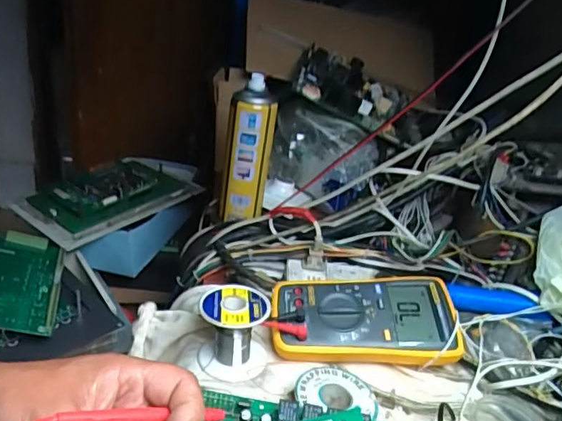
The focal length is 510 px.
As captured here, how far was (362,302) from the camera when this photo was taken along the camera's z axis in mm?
512

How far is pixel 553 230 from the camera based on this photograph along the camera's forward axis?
0.602m

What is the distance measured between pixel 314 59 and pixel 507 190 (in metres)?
0.414

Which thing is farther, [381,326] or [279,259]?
[279,259]

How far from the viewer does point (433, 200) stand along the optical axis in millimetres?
771

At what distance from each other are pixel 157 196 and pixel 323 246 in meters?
0.415

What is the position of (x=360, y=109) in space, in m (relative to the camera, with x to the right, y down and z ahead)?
(0.123, -0.158, 0.805)

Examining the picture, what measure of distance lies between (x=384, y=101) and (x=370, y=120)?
3.54 inches

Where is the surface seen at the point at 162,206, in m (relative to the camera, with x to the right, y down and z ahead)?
(-0.218, -0.007, 0.918)

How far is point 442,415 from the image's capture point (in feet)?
1.442

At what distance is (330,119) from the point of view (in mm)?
792

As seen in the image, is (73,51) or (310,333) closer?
(310,333)

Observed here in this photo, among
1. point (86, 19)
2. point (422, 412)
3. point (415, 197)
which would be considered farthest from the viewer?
point (86, 19)

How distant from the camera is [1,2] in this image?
1.367 metres

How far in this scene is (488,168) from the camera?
0.666 m

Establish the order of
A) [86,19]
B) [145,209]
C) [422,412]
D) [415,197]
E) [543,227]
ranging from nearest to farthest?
[422,412], [543,227], [415,197], [145,209], [86,19]

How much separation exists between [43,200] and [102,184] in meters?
0.109

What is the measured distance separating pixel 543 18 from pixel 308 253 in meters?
0.376

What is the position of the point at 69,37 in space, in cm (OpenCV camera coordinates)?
(-47.4, -38.9, 110.0)

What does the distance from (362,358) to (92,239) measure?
522mm

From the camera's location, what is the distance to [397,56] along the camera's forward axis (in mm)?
1033

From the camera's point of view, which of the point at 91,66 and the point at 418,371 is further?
the point at 91,66

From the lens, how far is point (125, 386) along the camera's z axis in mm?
285
